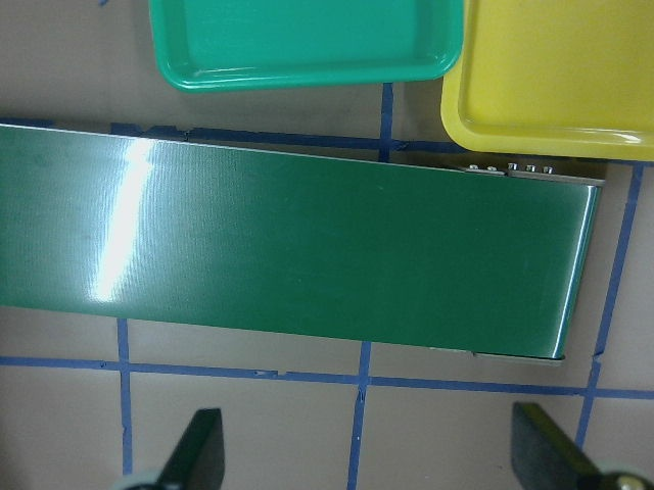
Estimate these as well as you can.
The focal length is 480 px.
What's the depth to the surface at (406, 305)?
A. 39.4 cm
B. 18.4 cm

A

Who's farther from the camera here, the surface at (157, 68) or the surface at (186, 368)?
A. the surface at (186, 368)
B. the surface at (157, 68)

A

What is the distance between the camera and the surface at (531, 82)?
A. 68.1 cm
B. 181.1 cm
C. 41.8 cm
D. 111.1 cm

C

what is distance between the surface at (249, 395) and the surface at (186, 368)
A. 10.4 cm
B. 15.3 cm
C. 7.1 cm

C

checking depth order, the surface at (249, 395) or the surface at (550, 63) nearer the camera?
A. the surface at (249, 395)
B. the surface at (550, 63)

B

What's the 3D distance the surface at (550, 63) to the surface at (406, 305)?
A. 24.7 cm
B. 34.7 cm

A

Check: the surface at (612, 186) nearer than 60 cm to camera?
A. No
B. Yes

B

What is the true 3D distance from the surface at (157, 68) to the surface at (531, 82)?
A. 15.4 cm
B. 33.0 cm

B

